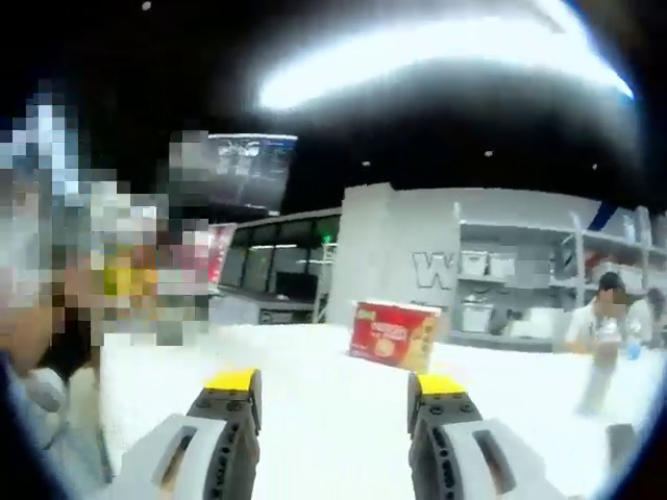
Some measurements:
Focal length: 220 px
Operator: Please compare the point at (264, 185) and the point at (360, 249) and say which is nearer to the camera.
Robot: point at (264, 185)
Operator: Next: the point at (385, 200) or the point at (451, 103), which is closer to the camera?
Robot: point at (451, 103)
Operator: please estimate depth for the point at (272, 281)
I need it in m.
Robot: 4.47
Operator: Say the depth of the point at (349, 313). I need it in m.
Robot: 2.82
